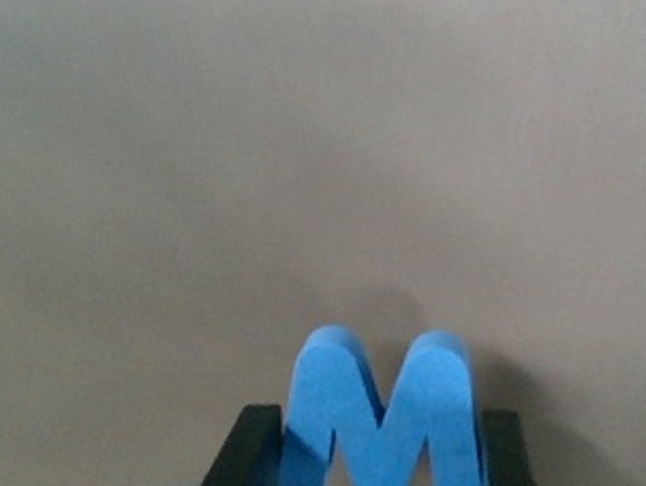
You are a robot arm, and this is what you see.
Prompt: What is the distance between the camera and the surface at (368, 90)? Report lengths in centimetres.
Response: approx. 17.4 centimetres

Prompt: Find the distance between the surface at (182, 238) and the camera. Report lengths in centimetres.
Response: approx. 19.3 centimetres

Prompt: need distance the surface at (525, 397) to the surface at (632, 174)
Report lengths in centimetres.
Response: approx. 5.3 centimetres

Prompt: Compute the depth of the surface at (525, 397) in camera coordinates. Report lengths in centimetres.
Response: approx. 17.7 centimetres

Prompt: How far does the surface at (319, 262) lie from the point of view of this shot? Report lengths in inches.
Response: approx. 7.3 inches

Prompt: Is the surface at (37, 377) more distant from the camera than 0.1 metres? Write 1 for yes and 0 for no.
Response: 1

